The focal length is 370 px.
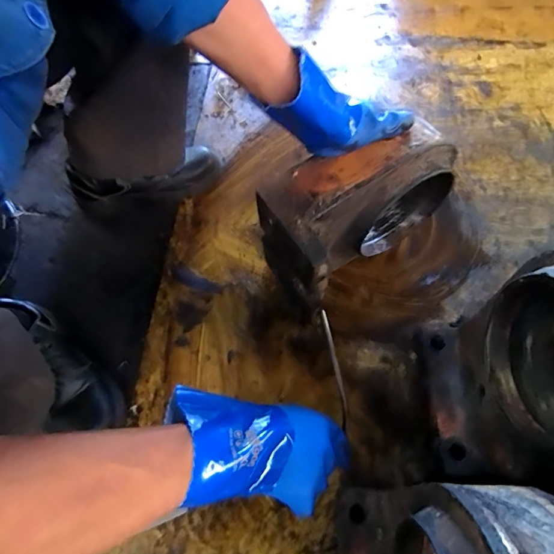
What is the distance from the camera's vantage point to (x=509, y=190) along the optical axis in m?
0.77

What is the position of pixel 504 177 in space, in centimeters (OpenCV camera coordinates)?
(48.6, -21.3, 78.6)

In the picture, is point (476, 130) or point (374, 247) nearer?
point (374, 247)

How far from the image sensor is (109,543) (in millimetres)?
228

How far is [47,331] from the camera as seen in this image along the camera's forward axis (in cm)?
52.4

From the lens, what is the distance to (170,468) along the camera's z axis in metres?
0.27

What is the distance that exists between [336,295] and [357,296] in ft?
0.12

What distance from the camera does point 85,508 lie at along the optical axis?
0.22 meters

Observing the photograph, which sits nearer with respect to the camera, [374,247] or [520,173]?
[374,247]

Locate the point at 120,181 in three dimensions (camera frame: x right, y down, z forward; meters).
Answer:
(-0.274, -0.168, 0.643)

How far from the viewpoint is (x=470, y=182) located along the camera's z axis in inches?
30.42

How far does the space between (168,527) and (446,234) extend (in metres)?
0.65

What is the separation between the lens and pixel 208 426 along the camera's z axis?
332mm

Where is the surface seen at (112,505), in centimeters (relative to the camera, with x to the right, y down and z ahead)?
(-10.4, 14.4, 23.2)

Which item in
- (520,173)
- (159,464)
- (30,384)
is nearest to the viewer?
(159,464)

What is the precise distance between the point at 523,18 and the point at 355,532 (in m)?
1.45

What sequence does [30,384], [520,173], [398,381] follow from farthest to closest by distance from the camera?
[520,173] > [398,381] > [30,384]

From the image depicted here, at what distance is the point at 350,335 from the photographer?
60.0 cm

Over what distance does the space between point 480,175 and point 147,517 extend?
2.731 feet

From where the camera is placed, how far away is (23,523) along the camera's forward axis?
18.8 cm

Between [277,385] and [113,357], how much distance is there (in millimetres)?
263

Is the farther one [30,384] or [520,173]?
[520,173]

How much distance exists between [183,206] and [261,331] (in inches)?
12.17
